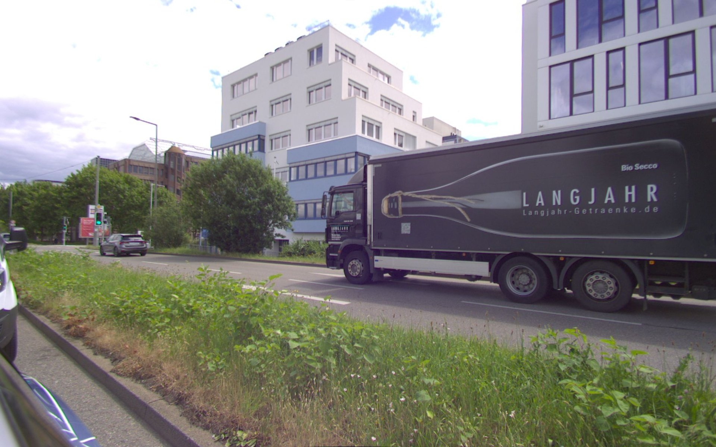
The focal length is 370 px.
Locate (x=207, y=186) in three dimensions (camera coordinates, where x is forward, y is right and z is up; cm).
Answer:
(2218, -862, 205)

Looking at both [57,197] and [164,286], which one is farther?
[57,197]

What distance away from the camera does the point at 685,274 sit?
6.36 meters

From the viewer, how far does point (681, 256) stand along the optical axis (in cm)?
602

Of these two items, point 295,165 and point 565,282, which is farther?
point 295,165

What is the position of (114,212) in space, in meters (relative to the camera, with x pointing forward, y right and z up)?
(65.70, -41.98, 1.69)

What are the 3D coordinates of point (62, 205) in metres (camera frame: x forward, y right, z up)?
(65.26, -50.93, 2.93)

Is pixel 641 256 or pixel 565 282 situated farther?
pixel 565 282

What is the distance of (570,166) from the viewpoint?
6.98 m

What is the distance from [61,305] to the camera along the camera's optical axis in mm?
6022

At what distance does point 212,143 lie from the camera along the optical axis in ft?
152

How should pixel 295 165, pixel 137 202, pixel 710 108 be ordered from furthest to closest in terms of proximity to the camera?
pixel 137 202
pixel 295 165
pixel 710 108

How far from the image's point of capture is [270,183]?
21.4 meters

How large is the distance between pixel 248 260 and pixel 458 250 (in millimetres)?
13164

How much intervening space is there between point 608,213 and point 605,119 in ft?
5.35

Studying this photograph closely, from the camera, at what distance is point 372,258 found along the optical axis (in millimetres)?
10035

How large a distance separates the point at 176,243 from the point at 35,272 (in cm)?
2015

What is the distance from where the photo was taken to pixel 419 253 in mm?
9451

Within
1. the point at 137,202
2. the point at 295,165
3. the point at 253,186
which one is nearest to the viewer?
the point at 253,186

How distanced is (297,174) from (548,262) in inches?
1177

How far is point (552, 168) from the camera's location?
7171 millimetres

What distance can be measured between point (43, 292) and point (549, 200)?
377 inches

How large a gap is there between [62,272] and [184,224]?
2038 centimetres
